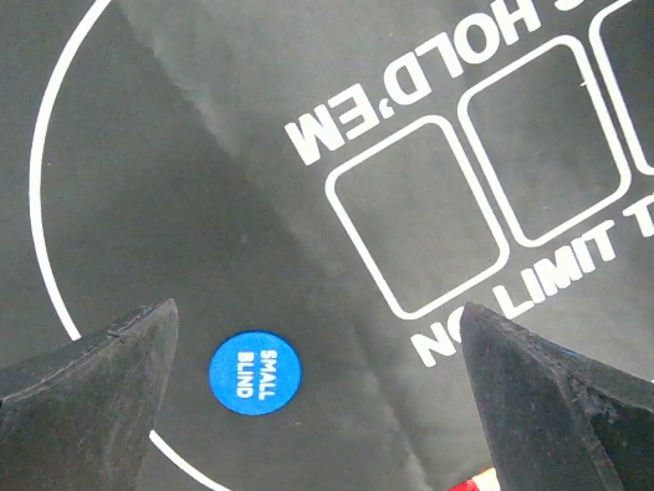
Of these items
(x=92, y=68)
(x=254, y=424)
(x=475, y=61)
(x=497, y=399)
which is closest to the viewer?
(x=497, y=399)

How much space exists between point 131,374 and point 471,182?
20.1 centimetres

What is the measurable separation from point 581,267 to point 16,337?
310 millimetres

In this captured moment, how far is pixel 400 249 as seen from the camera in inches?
10.34

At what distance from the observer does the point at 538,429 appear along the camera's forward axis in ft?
0.31

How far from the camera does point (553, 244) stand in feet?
0.90

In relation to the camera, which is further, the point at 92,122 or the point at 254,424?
the point at 254,424

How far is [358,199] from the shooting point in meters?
0.25

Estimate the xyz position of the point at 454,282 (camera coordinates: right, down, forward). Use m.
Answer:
(0.071, 0.021, 0.271)

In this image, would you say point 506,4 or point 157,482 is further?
point 157,482

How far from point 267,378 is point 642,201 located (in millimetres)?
233

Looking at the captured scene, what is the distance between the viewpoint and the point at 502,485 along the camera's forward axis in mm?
117

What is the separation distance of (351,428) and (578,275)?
6.27 inches

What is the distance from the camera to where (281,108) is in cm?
23.9

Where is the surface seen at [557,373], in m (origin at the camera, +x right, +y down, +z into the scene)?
(0.042, 0.024, 0.089)

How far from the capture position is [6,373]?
9.0 centimetres

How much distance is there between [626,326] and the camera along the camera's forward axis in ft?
0.96
